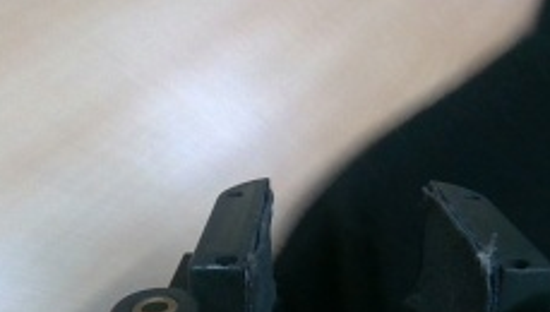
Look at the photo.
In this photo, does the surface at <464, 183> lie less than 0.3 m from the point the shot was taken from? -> yes
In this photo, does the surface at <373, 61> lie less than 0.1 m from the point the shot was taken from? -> no
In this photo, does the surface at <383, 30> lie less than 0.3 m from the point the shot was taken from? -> yes
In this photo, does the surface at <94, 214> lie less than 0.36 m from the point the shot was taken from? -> yes
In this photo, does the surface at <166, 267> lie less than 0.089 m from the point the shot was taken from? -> no
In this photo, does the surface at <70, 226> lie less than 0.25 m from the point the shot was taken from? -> yes
